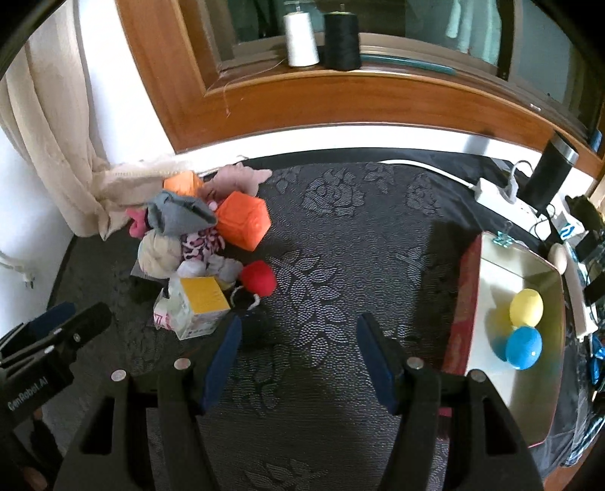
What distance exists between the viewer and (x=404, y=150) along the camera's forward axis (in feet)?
1.282

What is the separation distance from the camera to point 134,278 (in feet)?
0.867

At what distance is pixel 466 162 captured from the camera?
366 millimetres

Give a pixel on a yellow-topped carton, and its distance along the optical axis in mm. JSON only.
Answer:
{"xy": [202, 305], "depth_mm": 202}

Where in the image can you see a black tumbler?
(550, 175)

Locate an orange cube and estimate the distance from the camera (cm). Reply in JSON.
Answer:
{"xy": [244, 225], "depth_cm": 26.7}

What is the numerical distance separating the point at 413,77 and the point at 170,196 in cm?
41.9

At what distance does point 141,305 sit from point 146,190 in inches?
9.34

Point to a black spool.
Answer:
(341,36)

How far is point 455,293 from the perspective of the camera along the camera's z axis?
0.238 metres

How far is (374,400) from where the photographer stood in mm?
194

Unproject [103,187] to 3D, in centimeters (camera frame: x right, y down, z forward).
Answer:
(-39.6, -14.2, 33.5)

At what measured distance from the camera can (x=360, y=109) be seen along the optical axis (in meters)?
0.341

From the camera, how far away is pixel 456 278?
24.8cm

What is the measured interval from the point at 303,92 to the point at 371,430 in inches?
18.62

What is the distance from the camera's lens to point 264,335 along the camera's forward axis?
0.804 ft

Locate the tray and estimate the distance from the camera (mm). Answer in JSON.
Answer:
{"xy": [472, 286], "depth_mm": 194}

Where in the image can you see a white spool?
(300,36)

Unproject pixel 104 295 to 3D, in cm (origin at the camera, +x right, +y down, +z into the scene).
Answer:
(-34.1, 6.8, 29.9)

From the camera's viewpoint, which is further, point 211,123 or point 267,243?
point 211,123

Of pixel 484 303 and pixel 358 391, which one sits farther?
pixel 484 303

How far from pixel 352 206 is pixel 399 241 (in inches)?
3.41

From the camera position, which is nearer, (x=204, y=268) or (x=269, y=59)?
(x=204, y=268)
